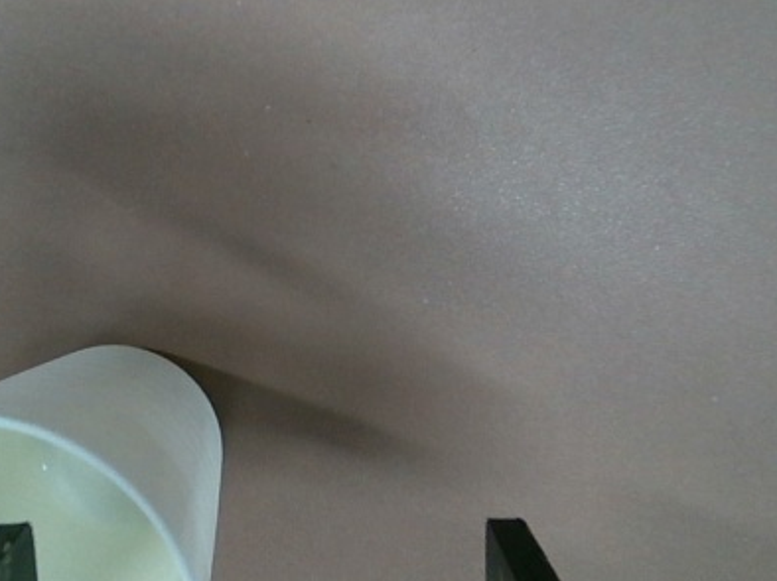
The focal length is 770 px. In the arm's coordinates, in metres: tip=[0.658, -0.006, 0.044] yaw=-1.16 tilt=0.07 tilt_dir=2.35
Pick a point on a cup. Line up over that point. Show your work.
Cup: pixel (93, 448)
Where the gripper would land: (280, 449)
Gap right in the image ≈ -0.023 m
Gap up in the image ≈ 0.032 m
Image right, in the arm's axes = (cos(yaw), sin(yaw)) = (cos(-1.16), sin(-1.16)) = (0.399, -0.917)
Image up, in the arm's axes = (-sin(yaw), cos(yaw)) = (0.917, 0.399)
Move = gap right × image right + gap up × image up = -0.023 × (0.399, -0.917) + 0.032 × (0.917, 0.399) = (0.020, 0.034) m
Goal = tip + move = (0.658, -0.006) + (0.020, 0.034) = (0.678, 0.028) m
Distance to move = √(0.020² + 0.034²) = 0.039 m
Already lined up (within 0.02 m)? 0.039 ≥ 0.02, so no
